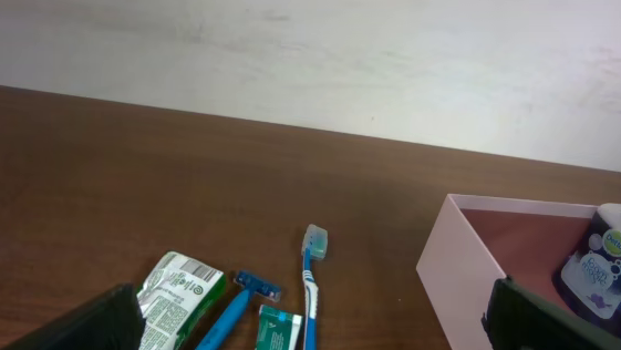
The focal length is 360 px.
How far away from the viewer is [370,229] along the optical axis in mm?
408

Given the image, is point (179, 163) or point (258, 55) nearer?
point (179, 163)

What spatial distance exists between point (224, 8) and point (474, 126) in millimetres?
462

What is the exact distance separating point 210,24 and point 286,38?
0.115 m

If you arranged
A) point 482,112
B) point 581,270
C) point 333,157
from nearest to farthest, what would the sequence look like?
point 581,270
point 333,157
point 482,112

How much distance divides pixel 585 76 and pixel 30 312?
2.572 feet

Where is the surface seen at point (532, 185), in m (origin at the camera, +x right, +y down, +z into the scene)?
(0.361, 0.017, 0.573)

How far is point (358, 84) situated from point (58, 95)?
0.490 m

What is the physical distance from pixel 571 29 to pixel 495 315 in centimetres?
63.9

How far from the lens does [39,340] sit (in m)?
0.066

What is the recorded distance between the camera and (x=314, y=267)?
1.126 ft

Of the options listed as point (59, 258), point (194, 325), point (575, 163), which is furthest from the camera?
point (575, 163)

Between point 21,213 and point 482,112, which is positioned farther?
point 482,112

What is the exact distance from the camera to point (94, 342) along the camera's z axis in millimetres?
77

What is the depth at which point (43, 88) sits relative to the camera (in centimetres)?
59.5

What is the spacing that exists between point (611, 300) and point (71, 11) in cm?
74.8

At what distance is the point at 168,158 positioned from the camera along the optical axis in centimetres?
47.2

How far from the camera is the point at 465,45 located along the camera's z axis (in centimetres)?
56.1

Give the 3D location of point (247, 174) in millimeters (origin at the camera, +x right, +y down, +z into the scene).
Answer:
(-82, -1, 469)

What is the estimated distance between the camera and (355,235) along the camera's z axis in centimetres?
39.4

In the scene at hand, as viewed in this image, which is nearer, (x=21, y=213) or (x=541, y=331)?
(x=541, y=331)

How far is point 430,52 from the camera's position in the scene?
22.30 inches

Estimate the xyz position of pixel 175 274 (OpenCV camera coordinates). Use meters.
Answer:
(-0.101, 0.074, 0.270)
